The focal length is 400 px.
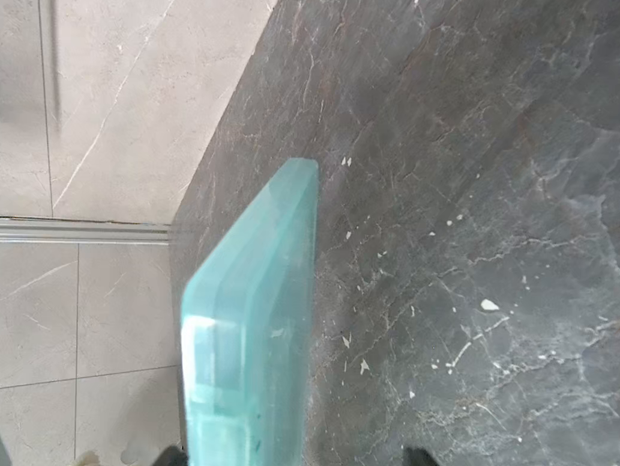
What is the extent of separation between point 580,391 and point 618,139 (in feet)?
0.320

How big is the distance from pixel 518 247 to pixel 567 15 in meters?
0.098

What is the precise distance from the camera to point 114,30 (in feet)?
1.505

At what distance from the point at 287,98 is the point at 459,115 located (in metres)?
0.213

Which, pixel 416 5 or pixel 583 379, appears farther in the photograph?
pixel 416 5

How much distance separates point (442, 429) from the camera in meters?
0.232

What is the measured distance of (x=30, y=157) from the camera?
0.632m

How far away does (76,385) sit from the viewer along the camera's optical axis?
0.754 meters

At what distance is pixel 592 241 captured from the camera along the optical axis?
17.0cm

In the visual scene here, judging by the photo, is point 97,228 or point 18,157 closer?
point 18,157

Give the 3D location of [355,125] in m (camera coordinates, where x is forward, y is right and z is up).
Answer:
(0.307, 0.033, 0.076)

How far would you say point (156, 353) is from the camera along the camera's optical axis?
84.1 cm

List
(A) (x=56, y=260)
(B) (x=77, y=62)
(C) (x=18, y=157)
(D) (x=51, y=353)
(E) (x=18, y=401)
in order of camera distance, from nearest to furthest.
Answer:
(B) (x=77, y=62) → (C) (x=18, y=157) → (E) (x=18, y=401) → (D) (x=51, y=353) → (A) (x=56, y=260)

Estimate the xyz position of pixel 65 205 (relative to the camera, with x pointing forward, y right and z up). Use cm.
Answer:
(77.6, -48.0, 5.1)

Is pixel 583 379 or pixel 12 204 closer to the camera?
pixel 583 379

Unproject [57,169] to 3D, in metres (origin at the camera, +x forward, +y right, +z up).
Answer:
(0.669, -0.427, 0.099)

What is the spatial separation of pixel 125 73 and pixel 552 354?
53.7 cm

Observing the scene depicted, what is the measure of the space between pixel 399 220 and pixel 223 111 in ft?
1.400

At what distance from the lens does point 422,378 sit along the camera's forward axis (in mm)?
245

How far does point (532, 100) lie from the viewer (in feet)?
0.634

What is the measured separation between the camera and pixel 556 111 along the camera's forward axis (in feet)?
0.601

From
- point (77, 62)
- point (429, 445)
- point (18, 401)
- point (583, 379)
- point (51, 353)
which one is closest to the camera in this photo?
point (583, 379)

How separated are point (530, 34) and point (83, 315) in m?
0.863
